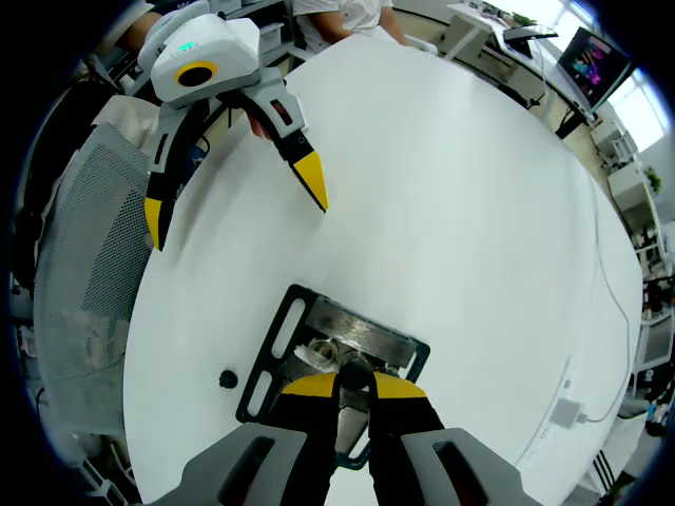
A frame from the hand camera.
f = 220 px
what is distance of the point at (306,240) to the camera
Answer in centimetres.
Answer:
19.8
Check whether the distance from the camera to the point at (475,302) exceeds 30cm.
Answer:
no
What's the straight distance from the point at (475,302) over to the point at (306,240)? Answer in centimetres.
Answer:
17.4
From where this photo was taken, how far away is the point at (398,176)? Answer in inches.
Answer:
8.4
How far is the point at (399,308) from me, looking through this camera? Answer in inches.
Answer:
7.6
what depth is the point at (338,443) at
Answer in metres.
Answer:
0.144
